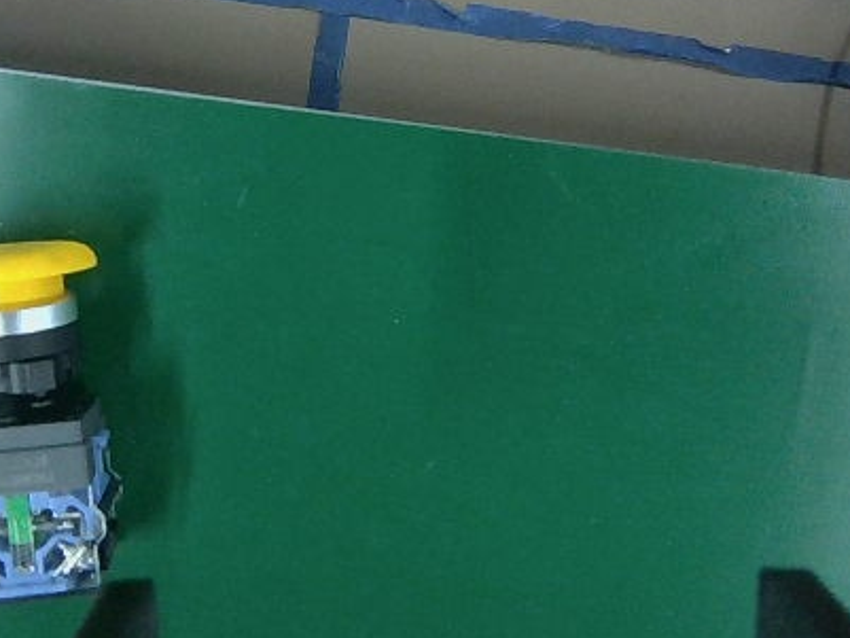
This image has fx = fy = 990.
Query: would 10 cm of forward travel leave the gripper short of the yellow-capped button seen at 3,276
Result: no
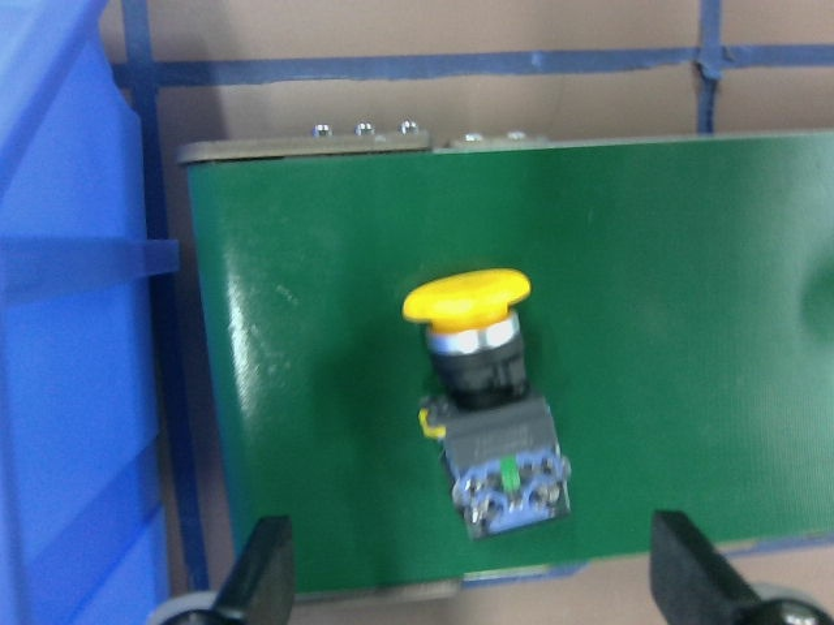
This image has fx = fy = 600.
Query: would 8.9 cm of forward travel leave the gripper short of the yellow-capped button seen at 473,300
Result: no
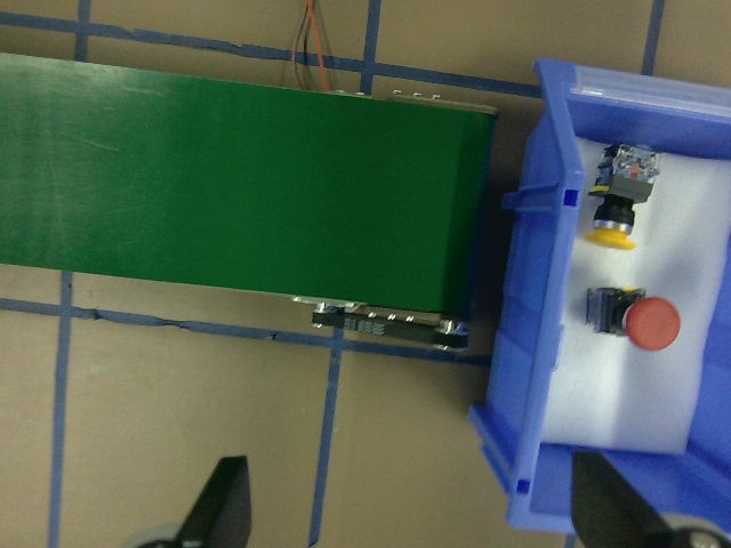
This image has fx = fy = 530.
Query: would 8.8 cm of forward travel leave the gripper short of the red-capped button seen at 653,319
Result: yes
